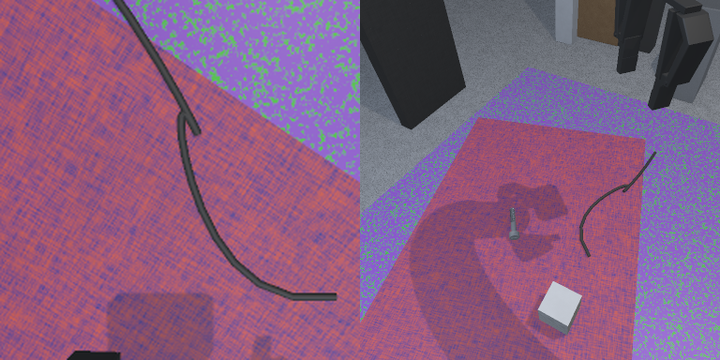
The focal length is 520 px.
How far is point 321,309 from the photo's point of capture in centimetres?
38.2

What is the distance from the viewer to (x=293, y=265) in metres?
0.381

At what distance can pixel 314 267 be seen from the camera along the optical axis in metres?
0.379

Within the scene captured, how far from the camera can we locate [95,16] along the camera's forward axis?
1.243 feet
